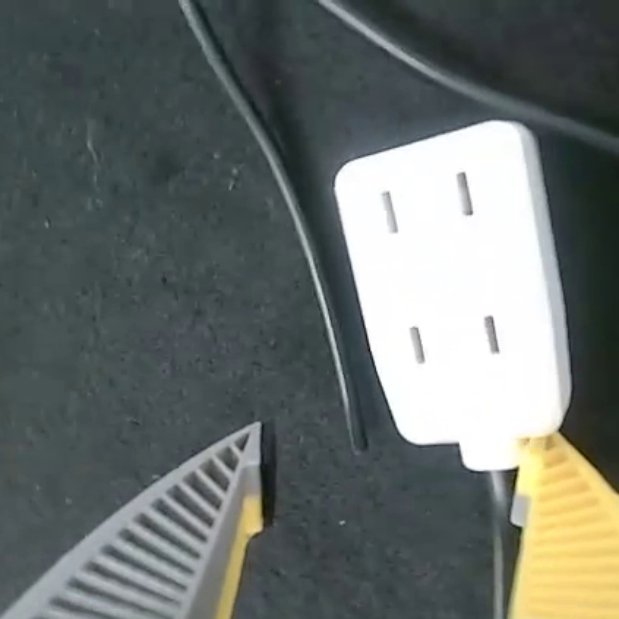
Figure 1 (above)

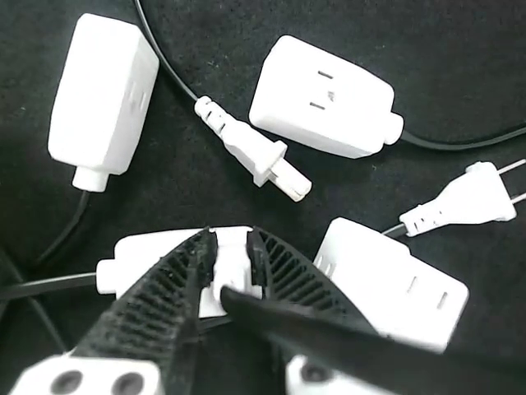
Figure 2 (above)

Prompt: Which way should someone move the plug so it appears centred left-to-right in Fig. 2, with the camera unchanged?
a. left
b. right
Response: b.

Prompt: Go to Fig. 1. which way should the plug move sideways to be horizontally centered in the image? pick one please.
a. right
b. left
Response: b.

